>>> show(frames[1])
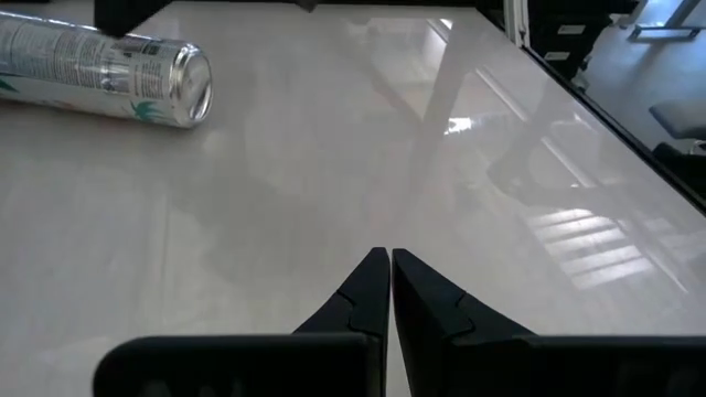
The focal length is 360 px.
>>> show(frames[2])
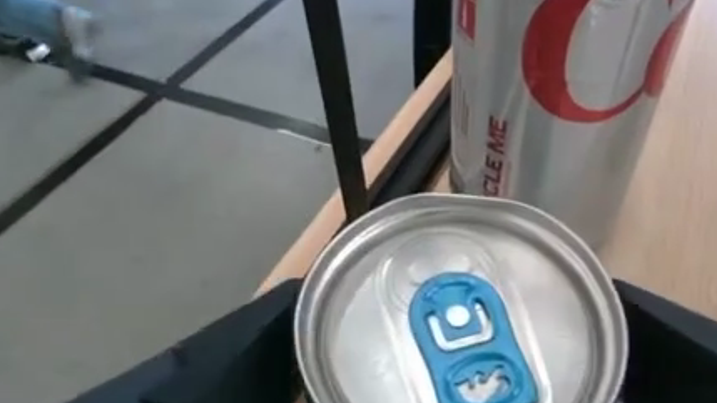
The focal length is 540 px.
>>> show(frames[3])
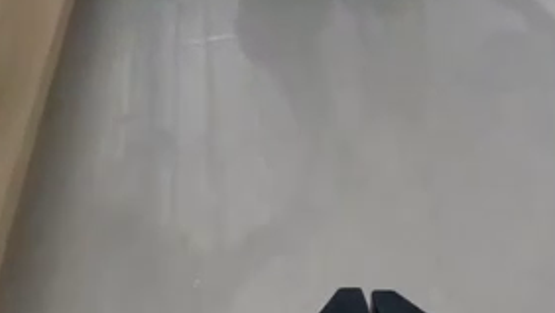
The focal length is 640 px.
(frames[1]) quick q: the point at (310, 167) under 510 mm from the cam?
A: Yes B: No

A

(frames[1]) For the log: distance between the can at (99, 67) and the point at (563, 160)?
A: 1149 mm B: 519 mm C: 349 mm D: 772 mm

C

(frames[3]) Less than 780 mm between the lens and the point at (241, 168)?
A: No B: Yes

B

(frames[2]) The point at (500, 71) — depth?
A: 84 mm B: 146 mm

B

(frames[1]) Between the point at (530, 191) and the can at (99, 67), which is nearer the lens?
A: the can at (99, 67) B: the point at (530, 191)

A

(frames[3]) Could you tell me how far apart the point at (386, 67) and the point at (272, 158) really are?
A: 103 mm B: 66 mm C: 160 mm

A

